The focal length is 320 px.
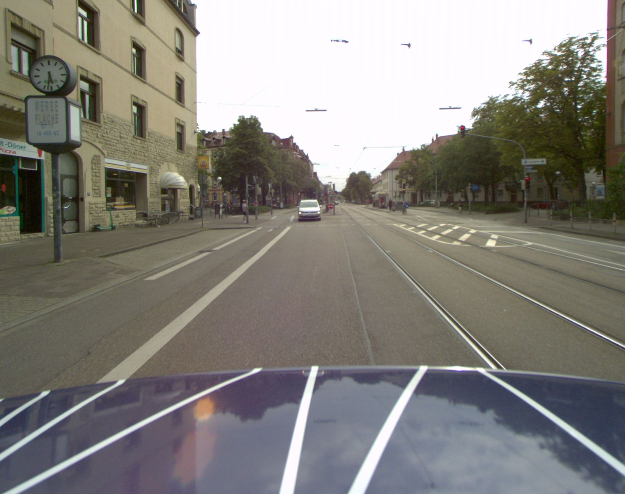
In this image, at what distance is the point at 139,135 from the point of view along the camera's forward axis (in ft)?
60.6

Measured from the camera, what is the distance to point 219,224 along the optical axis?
21.9 meters

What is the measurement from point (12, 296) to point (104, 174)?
11.2 metres

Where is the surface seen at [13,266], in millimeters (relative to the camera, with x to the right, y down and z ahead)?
(-7542, 441, 8302)

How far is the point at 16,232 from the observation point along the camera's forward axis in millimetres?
11279

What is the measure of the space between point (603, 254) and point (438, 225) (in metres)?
9.41

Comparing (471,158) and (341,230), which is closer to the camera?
(341,230)

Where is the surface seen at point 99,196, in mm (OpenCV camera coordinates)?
(-10108, -2444, 15144)

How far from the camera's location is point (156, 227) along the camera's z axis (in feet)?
60.3

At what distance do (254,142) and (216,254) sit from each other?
111ft

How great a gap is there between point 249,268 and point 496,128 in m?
37.5

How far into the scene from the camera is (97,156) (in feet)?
48.8

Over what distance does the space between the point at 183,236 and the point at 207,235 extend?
1373mm

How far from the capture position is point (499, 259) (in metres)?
8.64

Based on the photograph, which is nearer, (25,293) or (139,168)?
(25,293)

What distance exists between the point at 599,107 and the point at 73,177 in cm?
3933

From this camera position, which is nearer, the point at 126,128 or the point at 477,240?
the point at 477,240

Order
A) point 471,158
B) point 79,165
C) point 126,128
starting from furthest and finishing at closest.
point 471,158 → point 126,128 → point 79,165

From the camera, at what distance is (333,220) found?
85.6 feet

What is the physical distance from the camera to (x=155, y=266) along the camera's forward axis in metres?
9.37

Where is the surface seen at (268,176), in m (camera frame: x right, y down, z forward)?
(-6.13, -10.02, 44.13)

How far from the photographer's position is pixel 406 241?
40.5ft

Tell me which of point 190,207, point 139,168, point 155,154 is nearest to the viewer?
point 139,168
